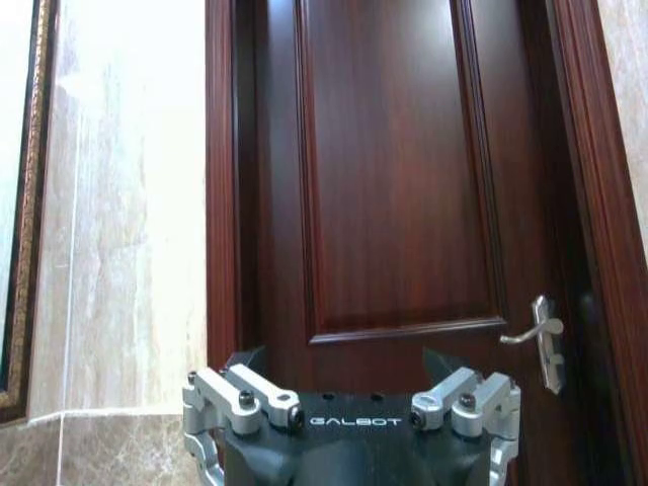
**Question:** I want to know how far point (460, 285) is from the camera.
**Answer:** The distance from the camera to point (460, 285) is 73.7 centimeters.

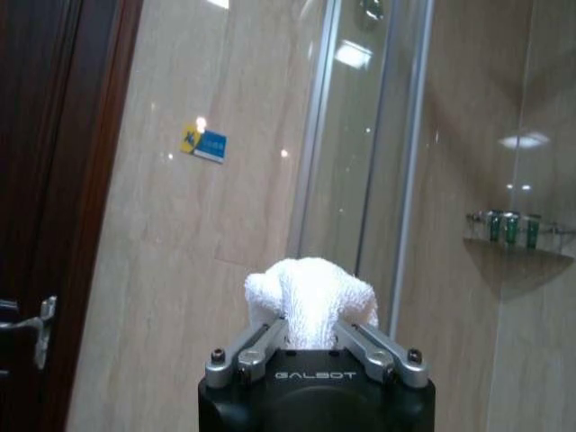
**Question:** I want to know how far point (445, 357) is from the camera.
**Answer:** The distance from the camera to point (445, 357) is 103.5 centimeters.

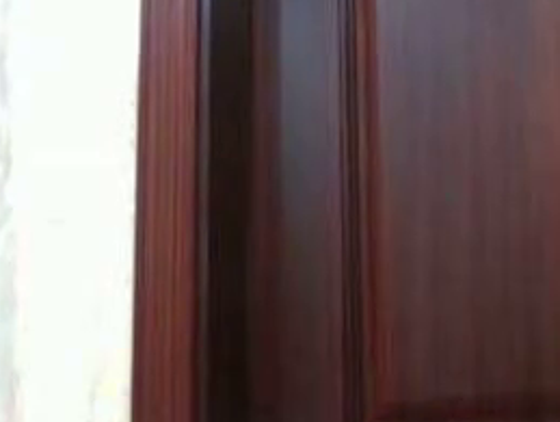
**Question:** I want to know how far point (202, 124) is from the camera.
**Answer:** The distance from the camera to point (202, 124) is 80.2 centimeters.

